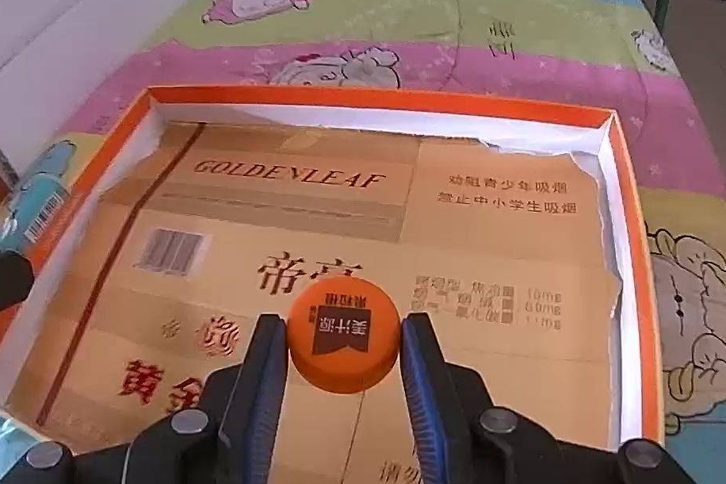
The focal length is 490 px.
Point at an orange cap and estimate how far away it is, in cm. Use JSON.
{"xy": [344, 326], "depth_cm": 12.0}
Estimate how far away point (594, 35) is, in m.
0.355
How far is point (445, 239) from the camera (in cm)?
22.9
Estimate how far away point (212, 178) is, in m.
0.281
